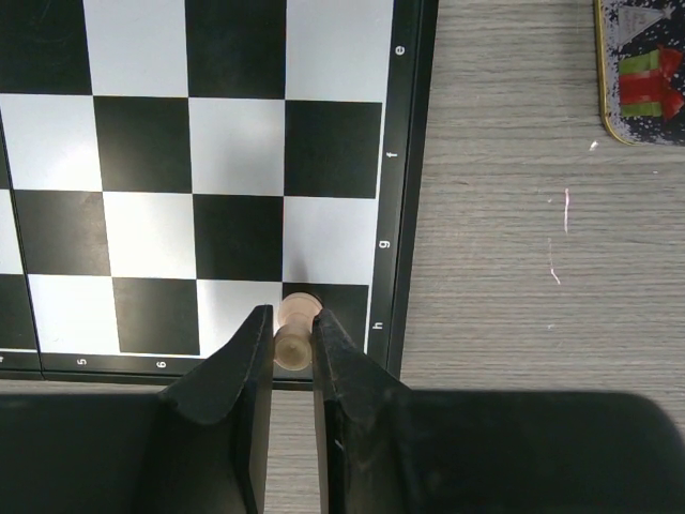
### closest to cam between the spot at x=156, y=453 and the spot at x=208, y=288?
the spot at x=156, y=453

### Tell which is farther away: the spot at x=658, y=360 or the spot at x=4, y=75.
the spot at x=658, y=360

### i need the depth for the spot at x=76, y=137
0.15 m

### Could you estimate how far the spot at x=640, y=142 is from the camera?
0.17 m

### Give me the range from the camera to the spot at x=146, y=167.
0.15 m

